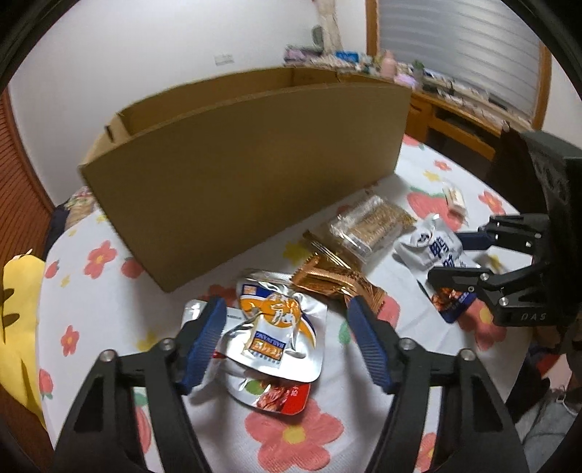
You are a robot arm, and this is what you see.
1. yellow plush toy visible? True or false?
False
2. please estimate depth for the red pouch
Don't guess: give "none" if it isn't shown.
10.6cm
